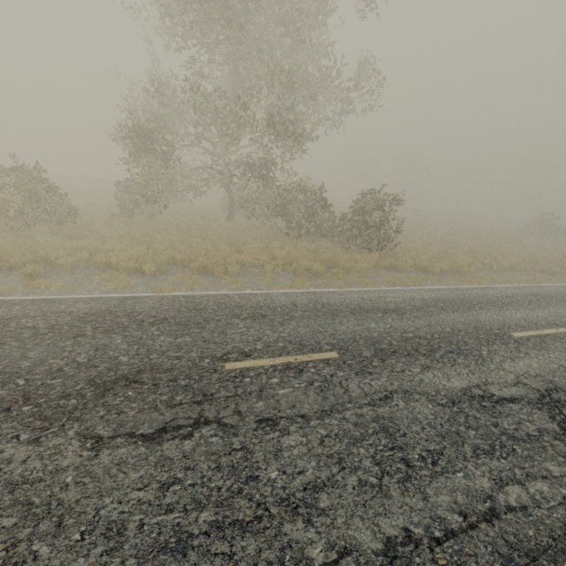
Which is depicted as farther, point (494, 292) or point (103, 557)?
point (494, 292)

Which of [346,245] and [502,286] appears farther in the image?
[346,245]

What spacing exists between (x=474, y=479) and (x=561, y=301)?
10.9m

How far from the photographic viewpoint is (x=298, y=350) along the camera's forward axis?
5.67 m

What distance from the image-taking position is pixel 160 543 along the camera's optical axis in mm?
2600

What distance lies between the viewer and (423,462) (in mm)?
3668

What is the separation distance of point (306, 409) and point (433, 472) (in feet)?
5.78

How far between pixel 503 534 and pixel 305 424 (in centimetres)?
235

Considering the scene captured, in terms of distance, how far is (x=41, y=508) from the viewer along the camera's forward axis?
2732 mm

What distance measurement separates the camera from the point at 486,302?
970 cm

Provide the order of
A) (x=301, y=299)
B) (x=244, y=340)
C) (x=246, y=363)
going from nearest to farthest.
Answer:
1. (x=246, y=363)
2. (x=244, y=340)
3. (x=301, y=299)

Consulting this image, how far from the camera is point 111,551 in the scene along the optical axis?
2.51 meters

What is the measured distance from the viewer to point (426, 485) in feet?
11.1

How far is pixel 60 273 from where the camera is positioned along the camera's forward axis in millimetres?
8805

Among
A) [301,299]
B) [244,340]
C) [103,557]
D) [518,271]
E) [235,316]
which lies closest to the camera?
[103,557]

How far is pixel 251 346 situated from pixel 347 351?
1957 mm

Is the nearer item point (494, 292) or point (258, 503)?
point (258, 503)

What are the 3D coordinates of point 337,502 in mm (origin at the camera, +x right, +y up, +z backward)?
(595, -2404, -3096)

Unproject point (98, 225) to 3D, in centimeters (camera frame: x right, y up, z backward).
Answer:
(-901, 279, -1383)

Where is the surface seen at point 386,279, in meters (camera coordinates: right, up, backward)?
(4.35, 0.17, -11.86)

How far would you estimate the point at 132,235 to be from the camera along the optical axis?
1311cm

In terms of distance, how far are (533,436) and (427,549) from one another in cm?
280
